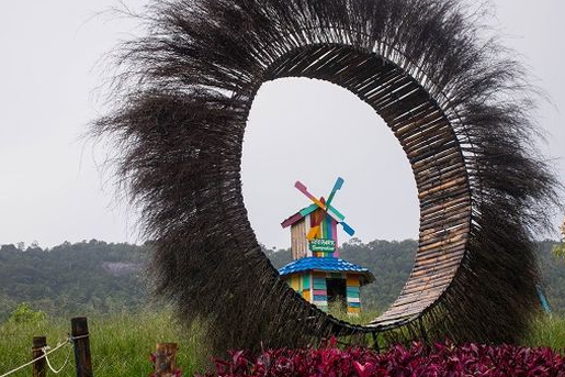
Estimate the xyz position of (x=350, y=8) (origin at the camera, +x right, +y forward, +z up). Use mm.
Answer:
(445, 4144, 1177)

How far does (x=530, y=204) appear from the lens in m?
4.50

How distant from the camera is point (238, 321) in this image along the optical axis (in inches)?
132

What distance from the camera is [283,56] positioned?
12.4ft

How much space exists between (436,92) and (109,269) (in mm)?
8507

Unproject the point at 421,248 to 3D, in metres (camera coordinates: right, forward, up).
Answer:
(1.01, 4.59, -0.44)

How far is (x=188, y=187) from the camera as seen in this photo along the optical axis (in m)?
3.36

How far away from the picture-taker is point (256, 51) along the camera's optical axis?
369 centimetres

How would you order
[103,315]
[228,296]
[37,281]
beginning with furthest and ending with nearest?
[37,281], [103,315], [228,296]

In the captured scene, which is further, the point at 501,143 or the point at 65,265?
the point at 65,265

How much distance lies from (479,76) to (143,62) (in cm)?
247

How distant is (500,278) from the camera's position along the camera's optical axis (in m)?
4.28

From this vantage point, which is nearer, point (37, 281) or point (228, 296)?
point (228, 296)

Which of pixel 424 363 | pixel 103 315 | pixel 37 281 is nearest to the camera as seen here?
pixel 424 363

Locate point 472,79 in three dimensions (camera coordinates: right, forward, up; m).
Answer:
(1.38, 4.58, 0.79)

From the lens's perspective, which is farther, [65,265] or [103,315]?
[65,265]

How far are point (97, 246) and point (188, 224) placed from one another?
985 centimetres

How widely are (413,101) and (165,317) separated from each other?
2605mm

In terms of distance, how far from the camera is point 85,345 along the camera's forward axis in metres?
2.60

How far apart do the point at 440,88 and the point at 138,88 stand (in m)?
2.13

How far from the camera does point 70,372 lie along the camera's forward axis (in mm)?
3329

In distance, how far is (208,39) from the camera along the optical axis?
3.58 meters

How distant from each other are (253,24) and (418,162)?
172cm
